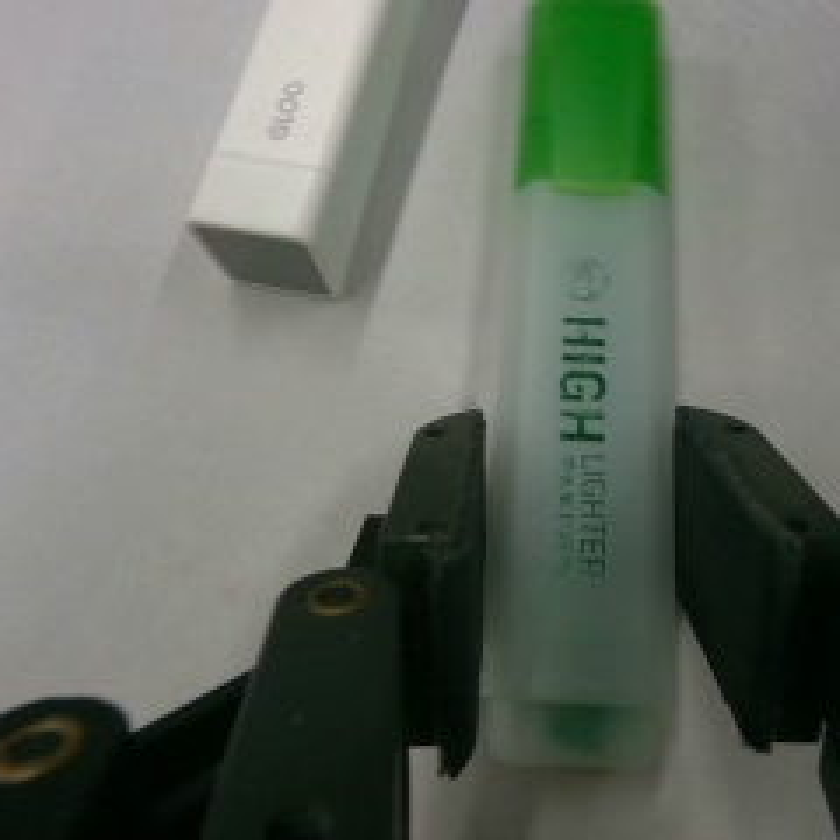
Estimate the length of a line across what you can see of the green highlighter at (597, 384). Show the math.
Real size ≈ 2.2 cm
Opposite edges: (500, 385), (675, 384)
Size in the image = √((675 - 500)² + (385 - 384)²) = 175 px
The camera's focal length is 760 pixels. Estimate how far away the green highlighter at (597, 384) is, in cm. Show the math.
Depth = focal length · real size / size in the image = 760 · 2.2 / 175 = 9.6 cm
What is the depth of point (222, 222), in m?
0.106
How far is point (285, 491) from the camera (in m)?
0.114
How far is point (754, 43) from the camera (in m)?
0.143
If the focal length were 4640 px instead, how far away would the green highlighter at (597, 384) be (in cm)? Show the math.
Depth = focal length · real size / size in the image = 4640 · 2.2 / 175 = 58.3 cm
